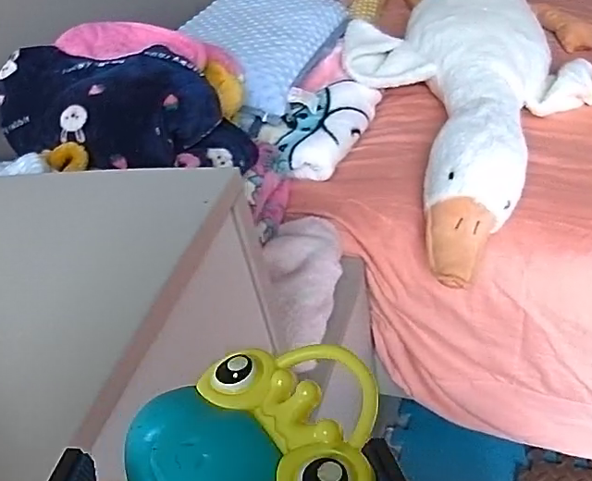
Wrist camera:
Seen from the camera, which is farther off, the surface at (270, 150) or the surface at (437, 68)?
Answer:
the surface at (437, 68)
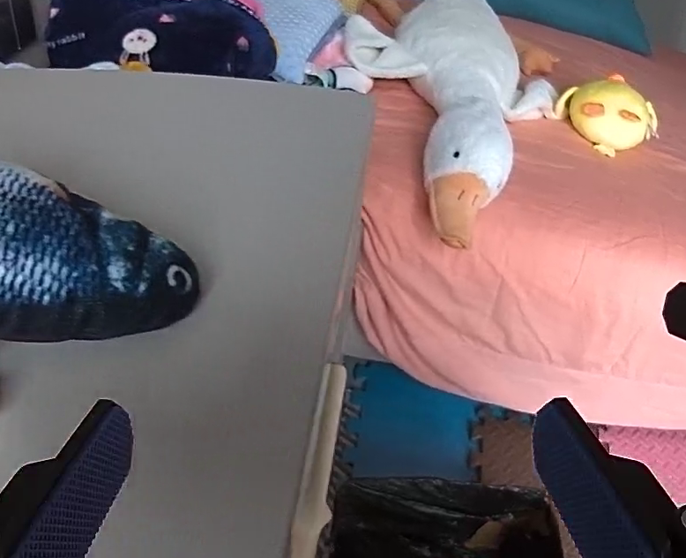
Seen from the camera, which is farther off, the surface at (471, 195) or the surface at (572, 350)?
Answer:
the surface at (572, 350)
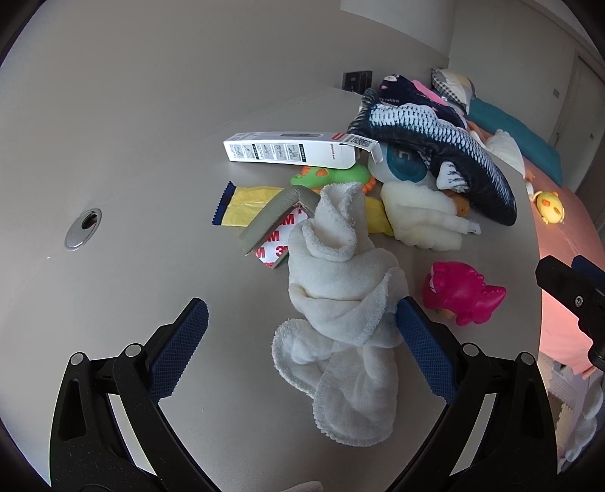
Seen from the camera, which is farther off, the surface at (445, 357) or the surface at (458, 209)?
Answer:
the surface at (458, 209)
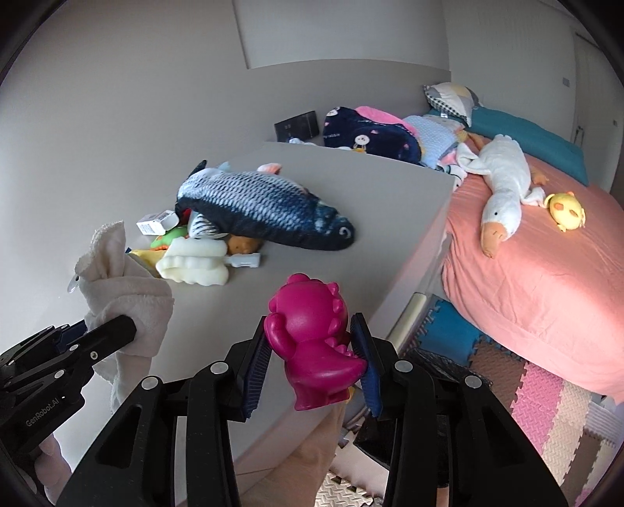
Seen from the camera, which is farther off, the surface at (428, 251) or the surface at (275, 404)?
Answer:
the surface at (428, 251)
